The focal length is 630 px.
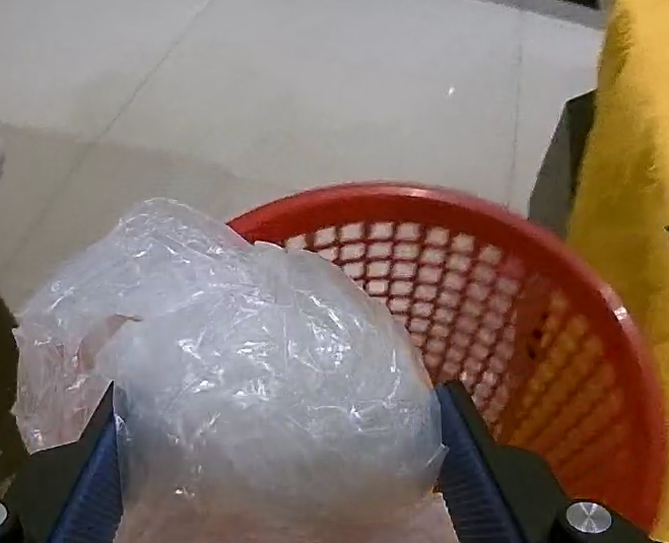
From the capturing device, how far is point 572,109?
580 mm

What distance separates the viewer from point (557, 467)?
0.803 feet

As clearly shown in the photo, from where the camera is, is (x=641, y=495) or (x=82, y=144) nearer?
(x=641, y=495)

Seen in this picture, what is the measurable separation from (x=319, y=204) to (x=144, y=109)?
72.1 cm

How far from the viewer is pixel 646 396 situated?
200mm

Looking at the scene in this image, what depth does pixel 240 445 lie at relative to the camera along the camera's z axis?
8.9 centimetres

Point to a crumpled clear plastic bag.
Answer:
(252, 369)

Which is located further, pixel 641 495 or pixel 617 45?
pixel 617 45

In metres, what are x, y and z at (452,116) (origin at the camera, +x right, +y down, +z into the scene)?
(0.175, -0.226, 0.893)

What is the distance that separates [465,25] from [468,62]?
12.1 cm

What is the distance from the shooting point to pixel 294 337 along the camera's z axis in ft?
0.333

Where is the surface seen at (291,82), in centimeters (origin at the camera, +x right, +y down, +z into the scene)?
(-6.3, -28.8, 93.0)

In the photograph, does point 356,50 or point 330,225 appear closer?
point 330,225

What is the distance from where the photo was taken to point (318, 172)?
812 millimetres

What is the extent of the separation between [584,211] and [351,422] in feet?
0.999

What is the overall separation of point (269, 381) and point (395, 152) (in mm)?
773

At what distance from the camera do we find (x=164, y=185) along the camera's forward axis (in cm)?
79.1

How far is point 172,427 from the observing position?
87 millimetres

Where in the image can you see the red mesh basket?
(536, 298)
